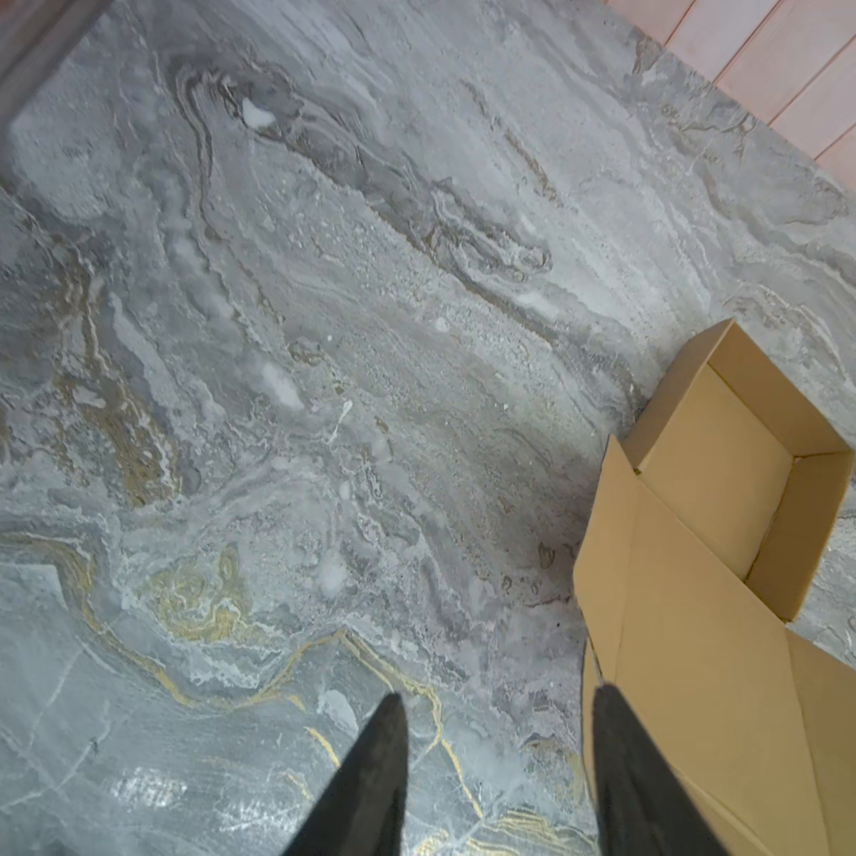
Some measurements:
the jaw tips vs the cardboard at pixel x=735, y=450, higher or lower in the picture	lower
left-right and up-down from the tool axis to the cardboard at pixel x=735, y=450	right: 207 mm; down: 104 mm
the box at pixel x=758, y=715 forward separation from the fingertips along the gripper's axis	101 mm
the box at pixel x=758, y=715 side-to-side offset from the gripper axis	right: 138 mm
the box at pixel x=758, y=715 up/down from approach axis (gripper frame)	down: 144 mm
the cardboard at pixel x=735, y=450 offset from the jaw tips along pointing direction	302 mm
